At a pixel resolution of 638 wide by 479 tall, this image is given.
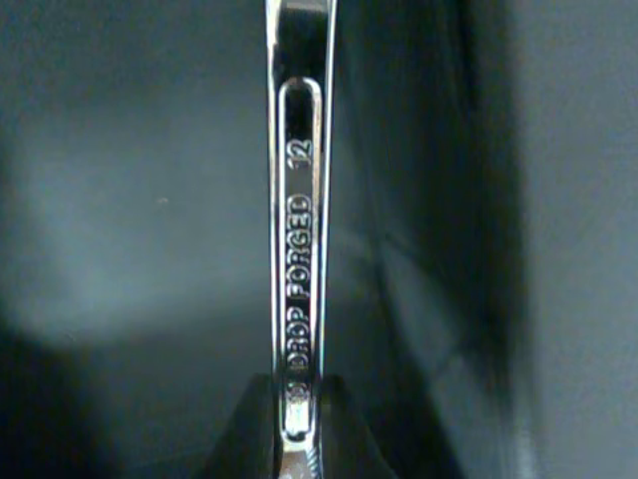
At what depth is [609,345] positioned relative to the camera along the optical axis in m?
0.191

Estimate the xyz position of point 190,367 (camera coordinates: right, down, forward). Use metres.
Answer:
(-0.049, 0.049, 0.163)

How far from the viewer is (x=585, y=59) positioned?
156mm

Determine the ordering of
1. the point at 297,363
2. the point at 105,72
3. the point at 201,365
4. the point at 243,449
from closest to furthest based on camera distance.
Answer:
1. the point at 243,449
2. the point at 297,363
3. the point at 105,72
4. the point at 201,365

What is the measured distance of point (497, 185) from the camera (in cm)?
16.2

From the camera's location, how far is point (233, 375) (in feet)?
0.547

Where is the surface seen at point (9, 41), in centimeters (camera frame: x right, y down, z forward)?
(-9.4, -6.0, 12.5)

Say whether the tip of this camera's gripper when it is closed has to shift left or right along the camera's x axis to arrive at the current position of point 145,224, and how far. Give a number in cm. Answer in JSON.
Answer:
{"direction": "left", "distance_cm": 5.5}

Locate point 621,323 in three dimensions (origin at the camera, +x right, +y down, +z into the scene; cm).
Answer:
(12.8, 3.6, 18.9)

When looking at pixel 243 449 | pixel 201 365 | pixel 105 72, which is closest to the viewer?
pixel 243 449

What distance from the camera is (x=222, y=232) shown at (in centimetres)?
15.1

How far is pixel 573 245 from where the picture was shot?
175 millimetres

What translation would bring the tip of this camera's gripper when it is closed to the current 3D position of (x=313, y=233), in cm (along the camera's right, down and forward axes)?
(0.4, -3.6, -1.7)

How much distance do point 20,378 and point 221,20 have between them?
0.146m

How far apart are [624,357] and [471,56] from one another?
0.482ft

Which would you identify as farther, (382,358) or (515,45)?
(382,358)

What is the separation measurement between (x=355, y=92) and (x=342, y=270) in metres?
0.063

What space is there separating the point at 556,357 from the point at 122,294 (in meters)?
0.178

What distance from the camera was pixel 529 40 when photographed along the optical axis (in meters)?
0.150

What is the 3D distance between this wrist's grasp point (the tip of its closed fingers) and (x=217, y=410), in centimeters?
9.0

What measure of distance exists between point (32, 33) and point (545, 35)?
0.167 meters

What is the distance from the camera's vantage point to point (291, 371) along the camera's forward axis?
0.287 ft

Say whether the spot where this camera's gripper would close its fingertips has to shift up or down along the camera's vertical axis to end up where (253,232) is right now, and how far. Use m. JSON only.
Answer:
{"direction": "up", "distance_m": 0.037}

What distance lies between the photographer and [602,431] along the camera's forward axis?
20.4cm

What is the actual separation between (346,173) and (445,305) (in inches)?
2.63

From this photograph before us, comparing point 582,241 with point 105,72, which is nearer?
point 105,72

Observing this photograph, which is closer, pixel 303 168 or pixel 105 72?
pixel 303 168
